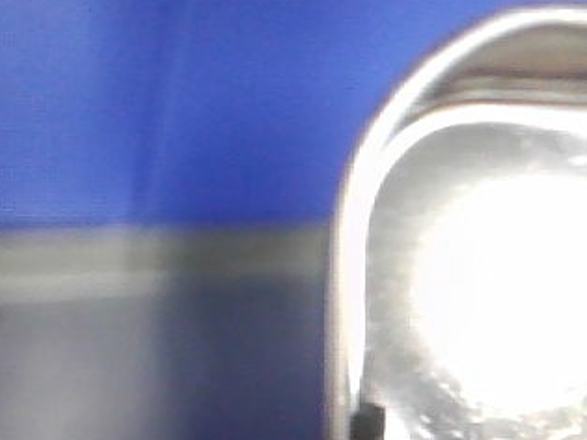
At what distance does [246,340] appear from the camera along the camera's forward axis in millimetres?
337

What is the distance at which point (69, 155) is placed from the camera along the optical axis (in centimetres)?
29.8

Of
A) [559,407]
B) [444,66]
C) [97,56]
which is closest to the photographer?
[444,66]

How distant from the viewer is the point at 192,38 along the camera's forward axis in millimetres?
262

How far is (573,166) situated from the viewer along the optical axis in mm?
159

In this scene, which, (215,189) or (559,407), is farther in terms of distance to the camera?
(215,189)

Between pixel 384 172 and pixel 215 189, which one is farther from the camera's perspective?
pixel 215 189

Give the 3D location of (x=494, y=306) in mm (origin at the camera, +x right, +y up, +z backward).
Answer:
(34, -15, -156)

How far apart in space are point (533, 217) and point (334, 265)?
0.051 m

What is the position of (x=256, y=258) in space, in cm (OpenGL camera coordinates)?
(-1.4, -1.5, -35.0)

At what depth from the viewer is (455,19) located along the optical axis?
0.278m

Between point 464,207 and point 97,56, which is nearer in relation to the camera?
point 464,207

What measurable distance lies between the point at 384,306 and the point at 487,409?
26 mm

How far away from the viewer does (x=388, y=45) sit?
0.930 ft

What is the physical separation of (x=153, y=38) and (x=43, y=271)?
0.345ft

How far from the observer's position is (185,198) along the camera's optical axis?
32.8cm

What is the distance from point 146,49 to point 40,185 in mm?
69

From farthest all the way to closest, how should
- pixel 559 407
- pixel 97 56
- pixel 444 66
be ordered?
pixel 97 56 → pixel 559 407 → pixel 444 66

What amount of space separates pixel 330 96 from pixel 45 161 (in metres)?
0.094

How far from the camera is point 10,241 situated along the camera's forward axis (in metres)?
0.320

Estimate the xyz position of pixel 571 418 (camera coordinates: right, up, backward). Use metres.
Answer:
(0.049, -0.035, -0.160)

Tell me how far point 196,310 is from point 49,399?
0.061m

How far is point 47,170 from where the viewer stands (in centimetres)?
30.1
